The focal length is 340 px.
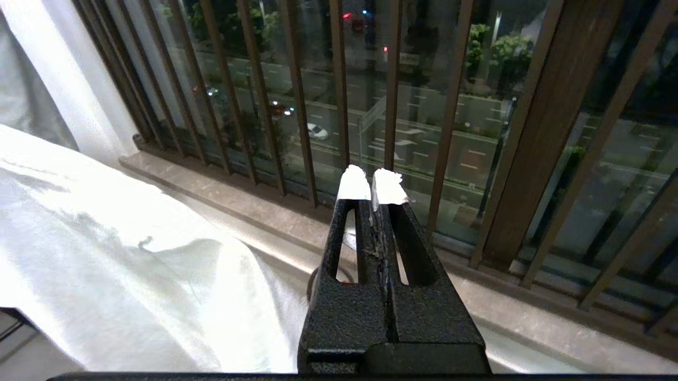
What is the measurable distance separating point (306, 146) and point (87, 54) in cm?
93.1

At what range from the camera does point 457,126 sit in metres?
0.695

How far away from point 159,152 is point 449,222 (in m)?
1.199

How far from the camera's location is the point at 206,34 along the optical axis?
920mm

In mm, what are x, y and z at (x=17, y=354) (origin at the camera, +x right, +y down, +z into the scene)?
(-1061, 540, 1130)

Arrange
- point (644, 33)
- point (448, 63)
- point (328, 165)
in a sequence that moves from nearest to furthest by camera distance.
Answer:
point (644, 33) → point (448, 63) → point (328, 165)

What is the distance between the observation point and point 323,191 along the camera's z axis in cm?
105.7

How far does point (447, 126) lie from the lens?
692 mm

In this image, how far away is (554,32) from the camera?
49.6cm

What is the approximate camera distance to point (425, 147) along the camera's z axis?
765 millimetres

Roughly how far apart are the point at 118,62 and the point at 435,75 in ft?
3.701

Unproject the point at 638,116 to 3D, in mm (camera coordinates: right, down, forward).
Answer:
(449, -113, 508)

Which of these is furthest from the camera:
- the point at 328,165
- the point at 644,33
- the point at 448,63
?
the point at 328,165

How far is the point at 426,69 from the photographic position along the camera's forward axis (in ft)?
2.145

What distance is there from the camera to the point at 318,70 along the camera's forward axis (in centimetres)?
79.4

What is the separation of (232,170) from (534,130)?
1.010 metres

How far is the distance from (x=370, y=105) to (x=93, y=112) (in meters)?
1.198

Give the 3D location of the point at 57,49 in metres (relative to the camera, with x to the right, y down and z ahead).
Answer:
(-0.961, -0.486, 1.163)

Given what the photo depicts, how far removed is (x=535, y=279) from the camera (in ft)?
2.458

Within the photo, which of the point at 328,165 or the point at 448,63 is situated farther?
the point at 328,165

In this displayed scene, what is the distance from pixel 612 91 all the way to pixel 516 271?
425mm

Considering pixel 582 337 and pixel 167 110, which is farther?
pixel 167 110
